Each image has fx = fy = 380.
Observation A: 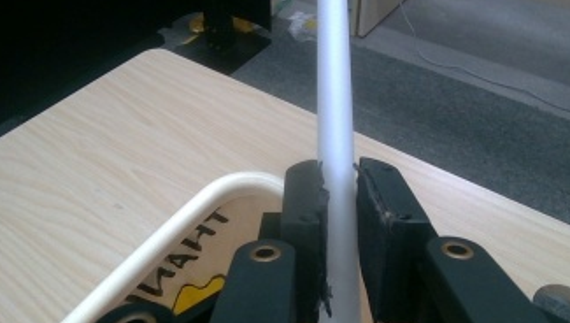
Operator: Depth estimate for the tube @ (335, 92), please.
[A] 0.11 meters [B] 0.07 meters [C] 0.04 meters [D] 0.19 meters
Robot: [A]
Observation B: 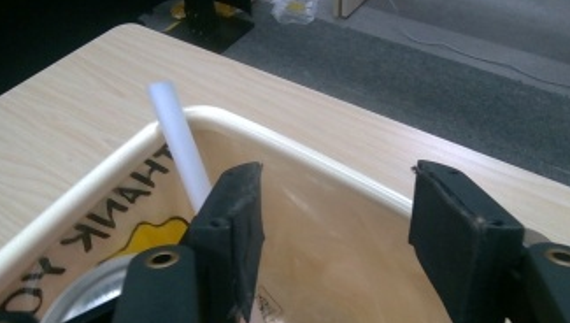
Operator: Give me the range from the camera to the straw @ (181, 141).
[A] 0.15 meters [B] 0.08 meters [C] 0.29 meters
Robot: [A]
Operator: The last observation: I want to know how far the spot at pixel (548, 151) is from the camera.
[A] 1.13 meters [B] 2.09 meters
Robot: [A]
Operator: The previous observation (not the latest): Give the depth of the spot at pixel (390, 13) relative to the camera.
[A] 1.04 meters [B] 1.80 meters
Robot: [B]
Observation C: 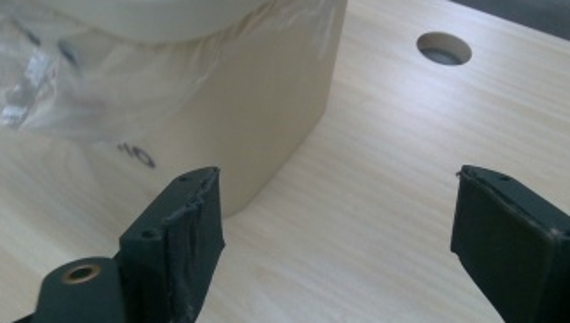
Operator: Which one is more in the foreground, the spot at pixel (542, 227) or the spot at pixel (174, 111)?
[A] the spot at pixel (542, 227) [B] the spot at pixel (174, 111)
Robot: [A]
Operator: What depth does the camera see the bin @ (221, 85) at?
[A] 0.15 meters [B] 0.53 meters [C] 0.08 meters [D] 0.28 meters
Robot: [A]
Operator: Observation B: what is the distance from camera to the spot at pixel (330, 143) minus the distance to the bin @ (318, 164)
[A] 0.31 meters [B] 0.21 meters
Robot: [B]
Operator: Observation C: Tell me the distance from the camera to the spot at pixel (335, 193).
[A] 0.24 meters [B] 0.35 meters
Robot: [A]
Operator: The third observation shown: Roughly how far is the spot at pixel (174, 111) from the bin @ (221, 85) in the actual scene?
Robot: 0.02 meters
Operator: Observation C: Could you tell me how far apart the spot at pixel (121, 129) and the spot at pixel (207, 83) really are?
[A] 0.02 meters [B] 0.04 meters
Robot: [B]
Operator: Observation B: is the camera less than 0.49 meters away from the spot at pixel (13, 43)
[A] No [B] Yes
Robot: [A]
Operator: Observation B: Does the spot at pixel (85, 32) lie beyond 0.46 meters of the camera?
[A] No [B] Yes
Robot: [B]
